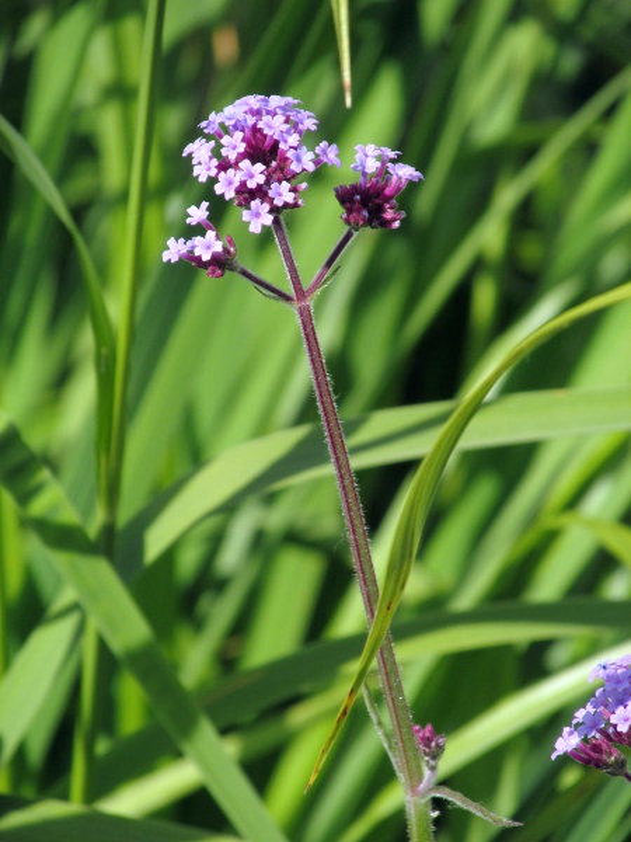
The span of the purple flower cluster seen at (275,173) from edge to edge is 36 millimeters.
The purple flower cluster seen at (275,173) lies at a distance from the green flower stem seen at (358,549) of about 65 millimeters.
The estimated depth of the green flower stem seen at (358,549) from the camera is 266 millimeters.
